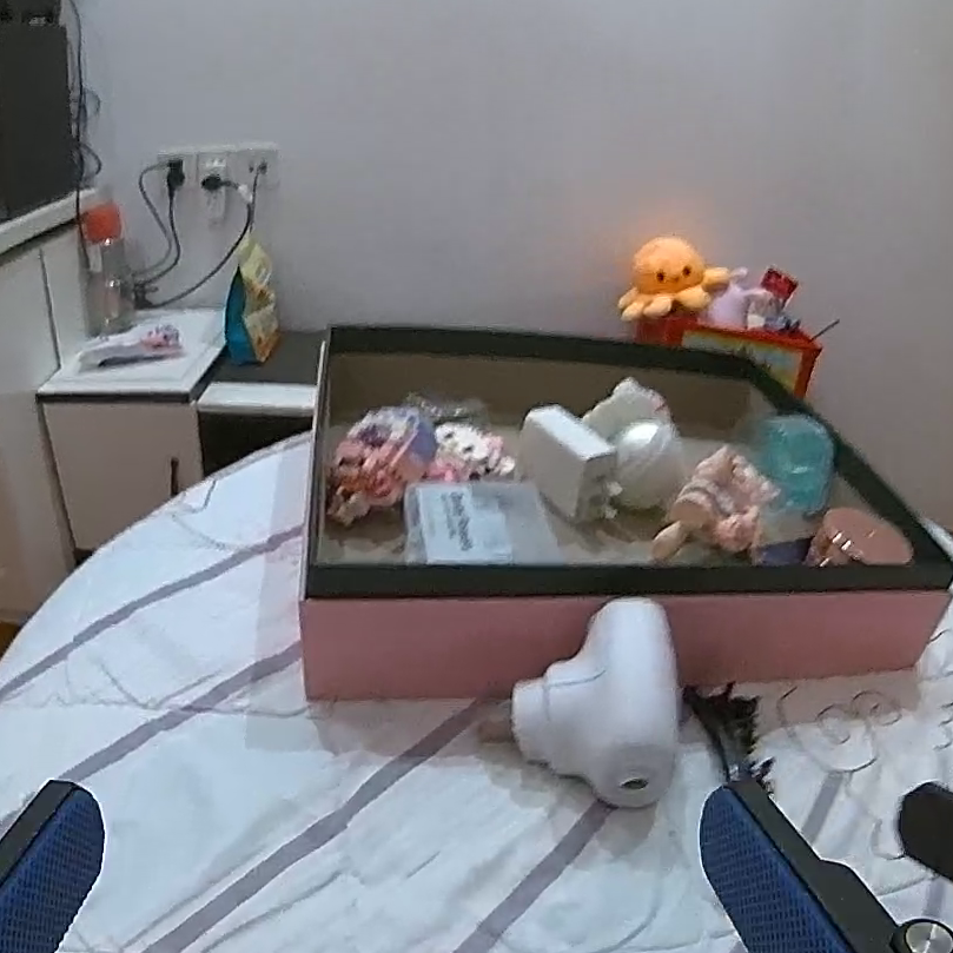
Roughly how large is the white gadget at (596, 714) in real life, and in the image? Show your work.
Physical size ≈ 6.1 cm
Edge pixels: (596, 613), (596, 798)
Apparent size = 798 − 613 = 185 px
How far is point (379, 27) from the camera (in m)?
1.058
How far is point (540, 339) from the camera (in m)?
0.421
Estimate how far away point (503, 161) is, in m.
1.213
